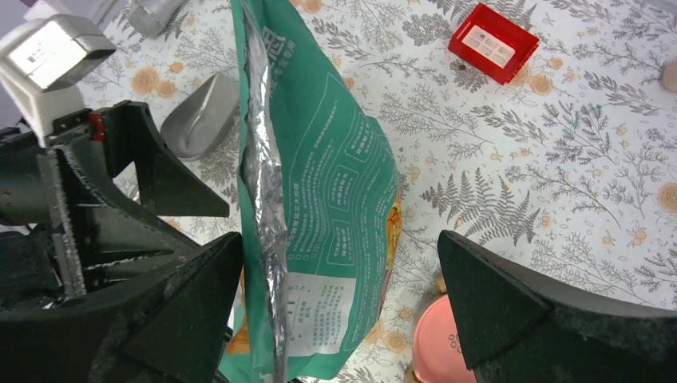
(1) Quick check: how far is the spot at pixel (x=336, y=186) from the spot at pixel (x=608, y=162) in cm?
Solution: Best guess: 42.7 centimetres.
(2) How far does the spot at pixel (x=365, y=304) lie from the point of view of this shot in cm?
Solution: It's roughly 27.0 centimetres from the lens.
(3) What's the depth to the spot at pixel (x=279, y=252) in cm?
Solution: The depth is 12.5 centimetres.
